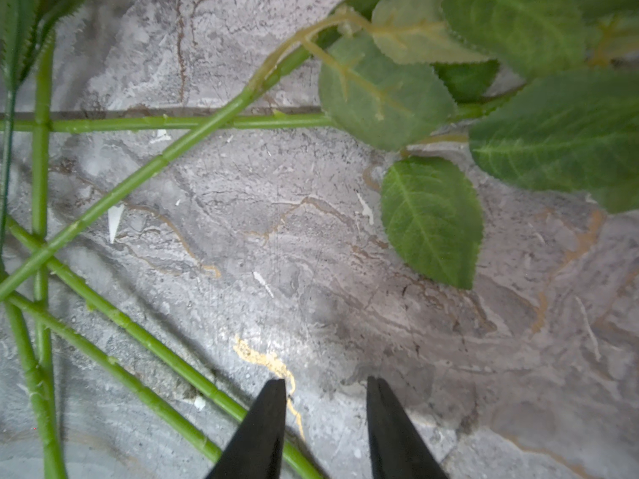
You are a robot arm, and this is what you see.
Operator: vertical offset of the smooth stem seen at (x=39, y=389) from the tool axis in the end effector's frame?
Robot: down 4.2 cm
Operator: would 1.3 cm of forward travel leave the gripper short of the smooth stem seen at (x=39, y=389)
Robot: yes
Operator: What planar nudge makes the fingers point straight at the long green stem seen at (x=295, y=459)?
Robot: left 1.5 cm, down 5.2 cm
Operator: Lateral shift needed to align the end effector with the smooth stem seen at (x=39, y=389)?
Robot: left 14.6 cm
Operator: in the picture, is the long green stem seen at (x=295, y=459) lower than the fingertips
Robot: yes
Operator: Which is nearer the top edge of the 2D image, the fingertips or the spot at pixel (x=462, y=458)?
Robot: the fingertips
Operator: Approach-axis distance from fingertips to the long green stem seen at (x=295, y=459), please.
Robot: 0.7 cm
